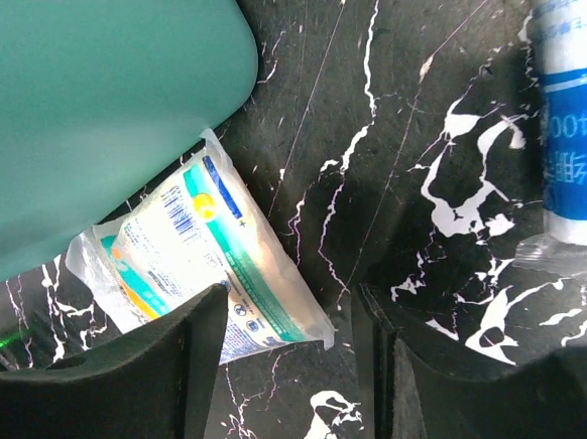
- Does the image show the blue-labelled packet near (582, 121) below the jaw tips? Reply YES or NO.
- NO.
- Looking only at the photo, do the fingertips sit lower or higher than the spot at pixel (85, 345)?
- Higher.
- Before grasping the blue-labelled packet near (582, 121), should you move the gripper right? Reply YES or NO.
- YES.
